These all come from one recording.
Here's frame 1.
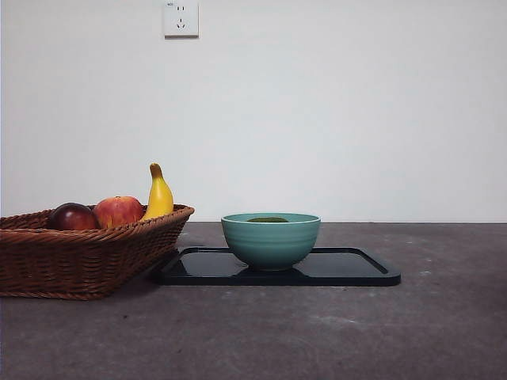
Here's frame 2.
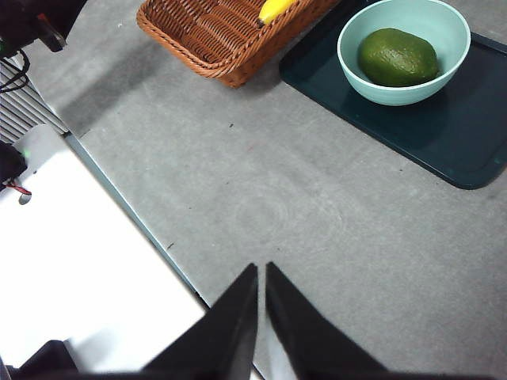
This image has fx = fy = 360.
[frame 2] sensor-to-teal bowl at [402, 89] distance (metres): 0.324
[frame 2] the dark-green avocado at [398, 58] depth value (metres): 0.345
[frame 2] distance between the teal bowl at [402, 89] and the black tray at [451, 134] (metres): 0.075
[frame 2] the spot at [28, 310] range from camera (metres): 0.391
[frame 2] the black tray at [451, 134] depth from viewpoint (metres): 0.351
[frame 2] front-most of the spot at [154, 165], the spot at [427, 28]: spot at [427, 28]
